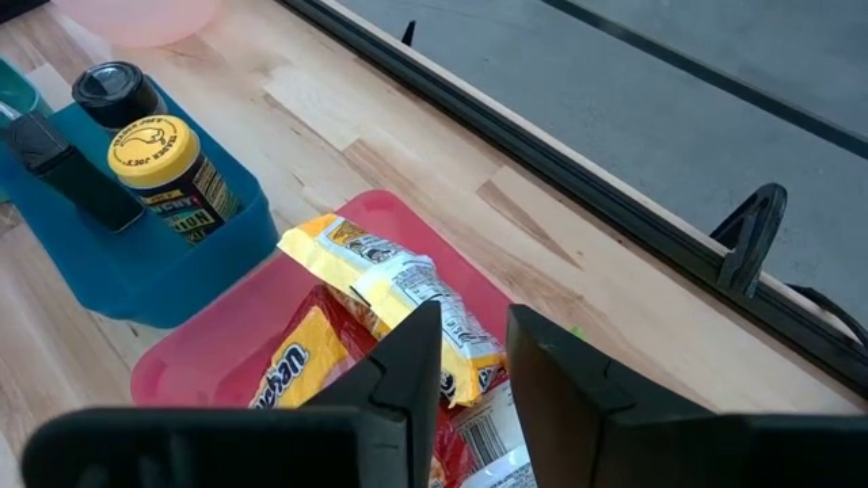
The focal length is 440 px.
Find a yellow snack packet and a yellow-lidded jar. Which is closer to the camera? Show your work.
Yellow snack packet: at (375, 271), depth ~ 20.3 cm
Yellow-lidded jar: at (160, 164), depth ~ 25.1 cm
Compare the depths: 20.3 < 25.1
Closer: yellow snack packet
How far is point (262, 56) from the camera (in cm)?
45.9
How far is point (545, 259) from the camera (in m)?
0.34
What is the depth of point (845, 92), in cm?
159.6
